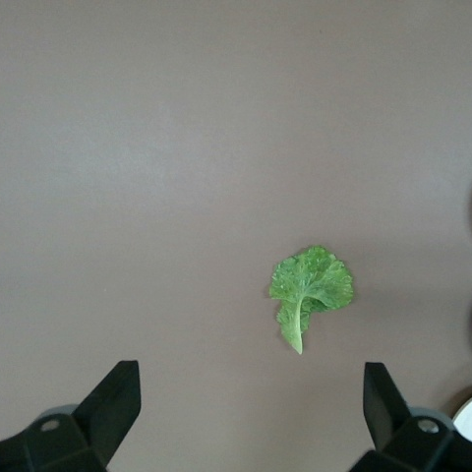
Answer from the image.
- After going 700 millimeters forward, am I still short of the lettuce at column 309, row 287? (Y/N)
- N.
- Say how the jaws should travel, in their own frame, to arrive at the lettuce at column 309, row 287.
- Right by 6.3 centimeters, down by 5.0 centimeters, forward by 43.4 centimeters.
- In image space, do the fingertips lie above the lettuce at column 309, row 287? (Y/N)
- N.
